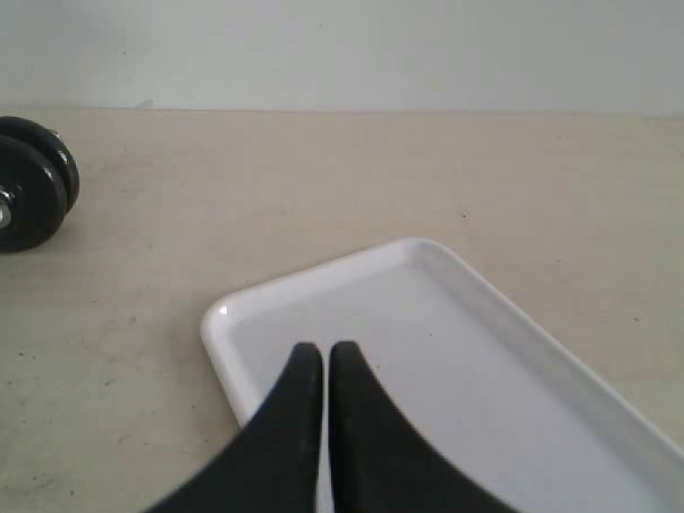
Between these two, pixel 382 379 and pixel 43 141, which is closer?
pixel 382 379

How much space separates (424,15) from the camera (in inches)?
23.04

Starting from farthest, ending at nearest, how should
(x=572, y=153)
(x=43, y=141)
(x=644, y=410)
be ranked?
(x=572, y=153), (x=43, y=141), (x=644, y=410)

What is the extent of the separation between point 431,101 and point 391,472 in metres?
0.619

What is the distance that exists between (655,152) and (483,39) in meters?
0.214

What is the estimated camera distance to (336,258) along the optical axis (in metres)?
0.437

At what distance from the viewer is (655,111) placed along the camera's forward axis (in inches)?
25.86

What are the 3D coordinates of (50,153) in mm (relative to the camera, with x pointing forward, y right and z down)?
(415, -218, -77)

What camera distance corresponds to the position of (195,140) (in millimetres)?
590

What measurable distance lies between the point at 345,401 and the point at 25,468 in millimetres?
274

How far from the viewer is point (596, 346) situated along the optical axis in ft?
1.218

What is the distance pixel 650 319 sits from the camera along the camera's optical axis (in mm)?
393

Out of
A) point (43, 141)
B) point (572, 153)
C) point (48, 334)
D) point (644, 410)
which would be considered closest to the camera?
point (644, 410)

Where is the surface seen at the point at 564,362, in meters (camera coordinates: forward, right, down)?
(0.354, 0.137, 0.065)

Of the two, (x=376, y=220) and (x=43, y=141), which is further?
(x=376, y=220)

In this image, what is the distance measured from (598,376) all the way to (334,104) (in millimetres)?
423

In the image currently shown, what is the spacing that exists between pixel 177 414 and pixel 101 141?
0.373 metres

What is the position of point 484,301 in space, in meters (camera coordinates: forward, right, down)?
(0.395, 0.100, 0.031)

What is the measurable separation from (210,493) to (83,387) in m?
0.306

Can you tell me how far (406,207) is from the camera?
1.623 ft

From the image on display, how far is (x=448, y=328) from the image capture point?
1.245 ft

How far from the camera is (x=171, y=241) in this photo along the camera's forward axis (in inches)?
17.69

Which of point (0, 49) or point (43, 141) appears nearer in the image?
point (43, 141)
